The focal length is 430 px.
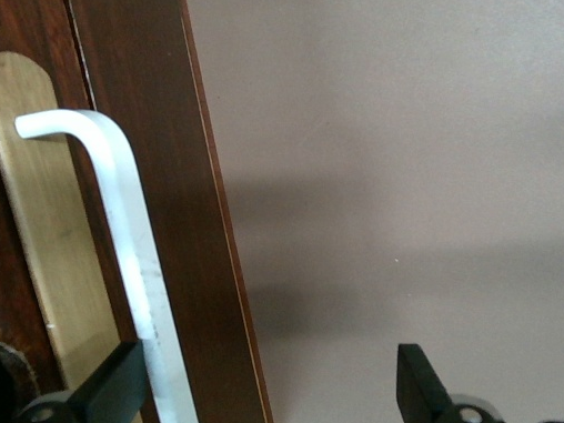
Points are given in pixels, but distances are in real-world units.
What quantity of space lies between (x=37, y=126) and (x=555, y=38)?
9.75 inches

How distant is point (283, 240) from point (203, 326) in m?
0.079

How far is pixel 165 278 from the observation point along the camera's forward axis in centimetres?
21.6

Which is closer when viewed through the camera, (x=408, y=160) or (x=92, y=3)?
(x=92, y=3)

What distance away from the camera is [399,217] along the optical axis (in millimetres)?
267

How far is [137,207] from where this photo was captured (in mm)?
143

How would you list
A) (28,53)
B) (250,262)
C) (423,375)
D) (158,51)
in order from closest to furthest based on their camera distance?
(423,375)
(28,53)
(158,51)
(250,262)

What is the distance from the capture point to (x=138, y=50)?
21.8cm

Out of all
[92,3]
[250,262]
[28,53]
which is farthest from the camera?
[250,262]

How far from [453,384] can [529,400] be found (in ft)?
0.153

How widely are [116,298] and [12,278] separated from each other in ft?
0.152

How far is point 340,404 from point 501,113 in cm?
22.3

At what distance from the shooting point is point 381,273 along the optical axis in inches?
10.98

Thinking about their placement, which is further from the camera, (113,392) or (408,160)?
(408,160)

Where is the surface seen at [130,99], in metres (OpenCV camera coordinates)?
(-0.072, -0.053, 0.206)

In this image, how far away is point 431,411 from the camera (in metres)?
0.113

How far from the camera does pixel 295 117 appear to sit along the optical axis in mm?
271

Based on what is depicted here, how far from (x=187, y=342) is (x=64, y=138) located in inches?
4.82

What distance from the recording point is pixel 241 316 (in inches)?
11.75

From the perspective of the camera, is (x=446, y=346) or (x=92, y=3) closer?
(x=92, y=3)

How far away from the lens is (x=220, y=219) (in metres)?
0.287

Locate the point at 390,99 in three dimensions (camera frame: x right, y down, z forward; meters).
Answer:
(0.064, -0.067, 0.253)

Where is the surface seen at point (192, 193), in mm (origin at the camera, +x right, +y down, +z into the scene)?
(-52, -10, 255)
